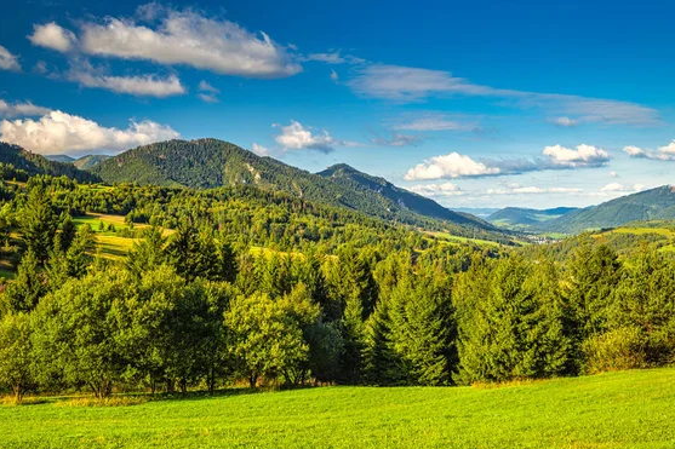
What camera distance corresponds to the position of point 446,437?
84.9 ft

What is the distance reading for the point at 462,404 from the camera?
40.0m

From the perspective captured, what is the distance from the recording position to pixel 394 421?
32426 millimetres

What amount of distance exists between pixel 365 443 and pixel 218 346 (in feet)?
120

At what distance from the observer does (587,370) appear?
190ft

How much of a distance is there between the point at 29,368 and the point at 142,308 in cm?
1257

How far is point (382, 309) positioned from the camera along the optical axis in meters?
79.7

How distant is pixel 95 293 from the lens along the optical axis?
49907 mm

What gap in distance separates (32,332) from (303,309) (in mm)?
35708

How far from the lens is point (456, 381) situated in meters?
63.1

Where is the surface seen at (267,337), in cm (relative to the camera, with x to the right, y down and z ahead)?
(-916, 1475, 5774)

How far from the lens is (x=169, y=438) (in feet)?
88.9

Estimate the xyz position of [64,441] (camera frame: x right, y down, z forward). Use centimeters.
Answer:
(-1650, 1315, 2690)

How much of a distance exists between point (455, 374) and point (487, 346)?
8.43 meters

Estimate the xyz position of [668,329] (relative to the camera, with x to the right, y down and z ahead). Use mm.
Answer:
(40617, 12983, 53977)

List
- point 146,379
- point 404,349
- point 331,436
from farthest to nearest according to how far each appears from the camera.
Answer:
point 404,349
point 146,379
point 331,436

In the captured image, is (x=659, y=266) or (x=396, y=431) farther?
(x=659, y=266)

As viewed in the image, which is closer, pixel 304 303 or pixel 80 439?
pixel 80 439

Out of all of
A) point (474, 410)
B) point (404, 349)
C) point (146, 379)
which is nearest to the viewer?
point (474, 410)

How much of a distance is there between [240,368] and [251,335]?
16.6 ft

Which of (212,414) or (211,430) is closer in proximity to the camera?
(211,430)

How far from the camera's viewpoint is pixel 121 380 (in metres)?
49.9

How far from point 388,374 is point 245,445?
1914 inches
